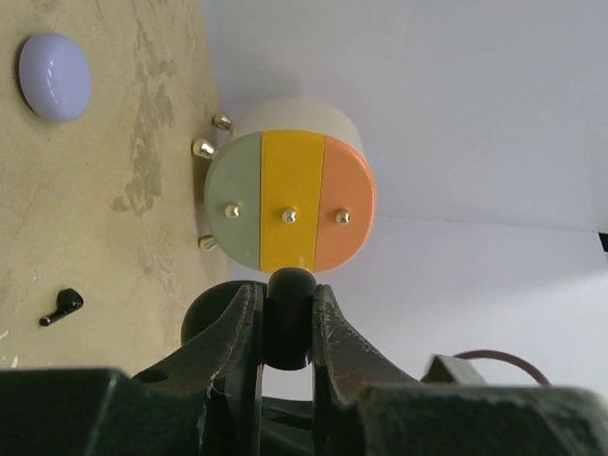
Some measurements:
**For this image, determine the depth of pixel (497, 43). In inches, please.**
23.6

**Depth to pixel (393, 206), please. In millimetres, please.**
1017

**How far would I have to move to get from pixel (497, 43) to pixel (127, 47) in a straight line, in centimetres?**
51.0

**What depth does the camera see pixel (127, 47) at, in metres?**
0.352

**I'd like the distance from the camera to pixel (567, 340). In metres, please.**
0.960

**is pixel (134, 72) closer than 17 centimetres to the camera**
no

